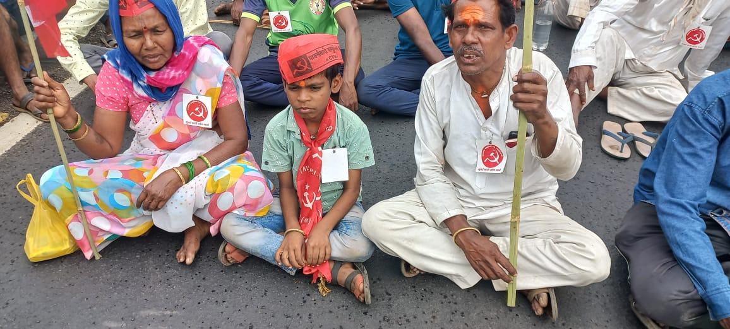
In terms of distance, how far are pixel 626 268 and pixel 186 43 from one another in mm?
2276

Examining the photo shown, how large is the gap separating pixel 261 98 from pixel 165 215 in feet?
4.87

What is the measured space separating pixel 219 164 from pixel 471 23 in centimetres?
129

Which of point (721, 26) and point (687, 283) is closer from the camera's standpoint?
point (687, 283)

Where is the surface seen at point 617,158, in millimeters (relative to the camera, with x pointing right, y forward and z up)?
(1558, 3158, 35)

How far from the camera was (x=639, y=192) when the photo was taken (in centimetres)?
226

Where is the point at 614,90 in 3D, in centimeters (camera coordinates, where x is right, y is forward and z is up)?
(175, 359, 52)

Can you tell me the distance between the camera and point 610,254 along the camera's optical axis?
2.43 meters

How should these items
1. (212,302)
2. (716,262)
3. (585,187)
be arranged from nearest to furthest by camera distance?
(716,262) → (212,302) → (585,187)

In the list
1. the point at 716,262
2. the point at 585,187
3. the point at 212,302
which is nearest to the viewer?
the point at 716,262

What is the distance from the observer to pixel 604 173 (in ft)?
10.00

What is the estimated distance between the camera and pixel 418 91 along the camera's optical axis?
12.2ft

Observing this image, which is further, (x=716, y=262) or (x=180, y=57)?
(x=180, y=57)

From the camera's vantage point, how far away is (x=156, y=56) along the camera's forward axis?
2.21 metres

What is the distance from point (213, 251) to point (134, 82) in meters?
0.87

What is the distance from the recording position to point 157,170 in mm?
2387

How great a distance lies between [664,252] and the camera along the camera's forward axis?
202 cm

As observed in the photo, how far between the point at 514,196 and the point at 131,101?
176 cm

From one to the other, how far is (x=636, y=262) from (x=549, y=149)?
2.12ft

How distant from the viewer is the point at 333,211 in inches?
89.8

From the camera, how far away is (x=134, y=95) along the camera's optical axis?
237cm

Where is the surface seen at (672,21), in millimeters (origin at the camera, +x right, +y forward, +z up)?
(2038, 3393, 947)

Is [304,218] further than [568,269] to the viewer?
Yes
